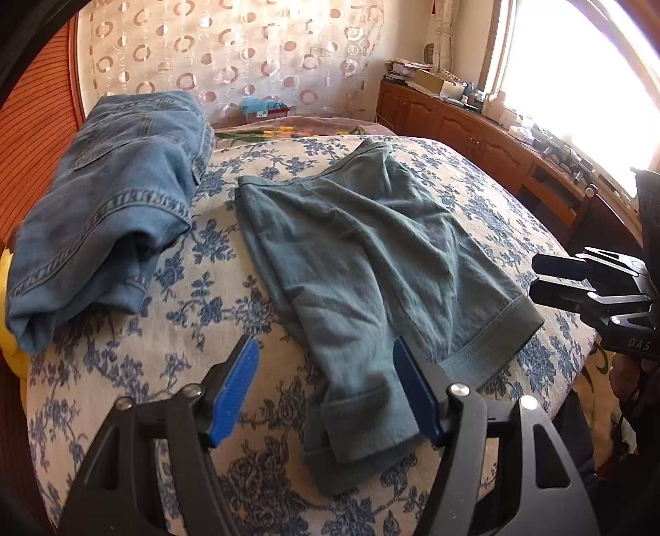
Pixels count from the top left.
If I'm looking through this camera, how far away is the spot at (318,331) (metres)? It's about 0.14 metres away.
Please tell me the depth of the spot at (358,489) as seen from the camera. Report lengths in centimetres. I'd say 10 centimetres.
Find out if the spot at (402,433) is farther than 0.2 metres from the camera no
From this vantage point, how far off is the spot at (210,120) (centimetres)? Around 154 centimetres.
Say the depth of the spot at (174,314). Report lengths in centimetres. It's 16 centimetres away.
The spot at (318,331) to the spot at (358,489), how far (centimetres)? Around 10 centimetres.
